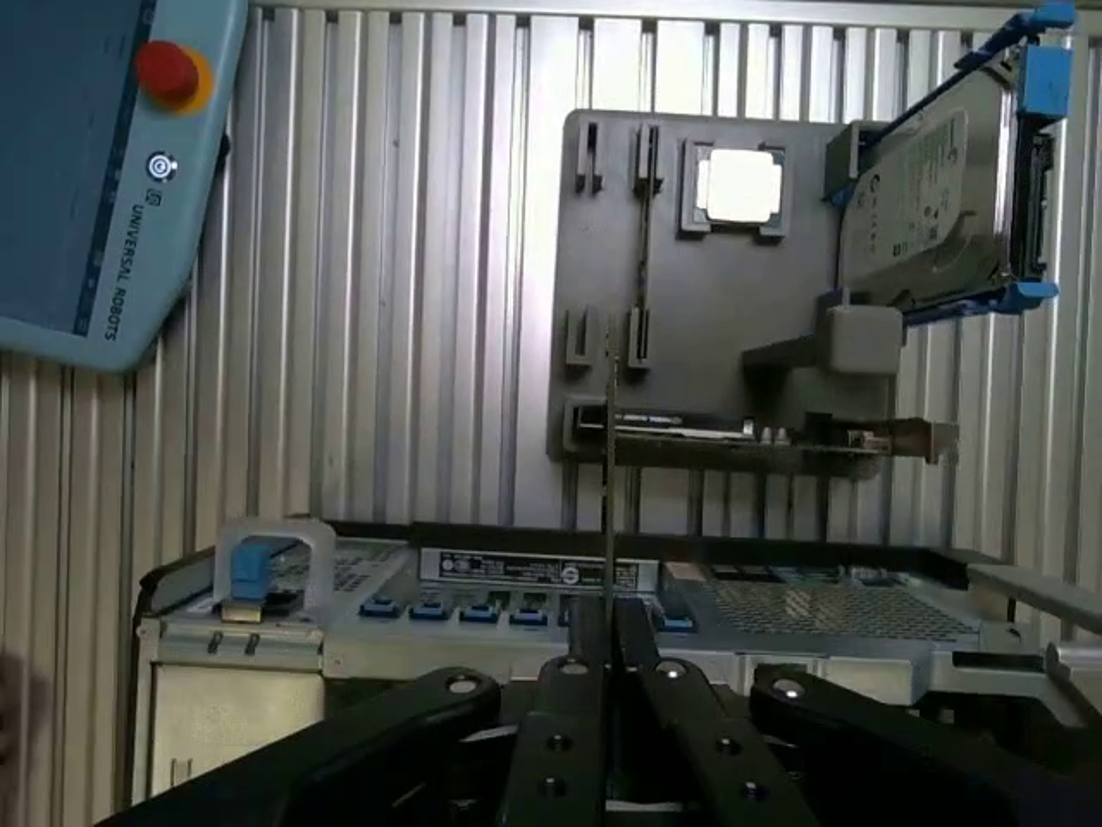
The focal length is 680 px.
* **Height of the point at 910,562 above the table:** 18 millimetres
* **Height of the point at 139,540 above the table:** 0 millimetres
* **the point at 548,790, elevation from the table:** 344 millimetres
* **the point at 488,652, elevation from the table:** 167 millimetres
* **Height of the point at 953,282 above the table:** 127 millimetres
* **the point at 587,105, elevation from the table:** 0 millimetres
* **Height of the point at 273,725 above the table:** 162 millimetres
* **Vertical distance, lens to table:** 420 millimetres
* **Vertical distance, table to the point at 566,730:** 333 millimetres
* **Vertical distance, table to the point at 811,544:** 15 millimetres
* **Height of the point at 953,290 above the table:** 127 millimetres
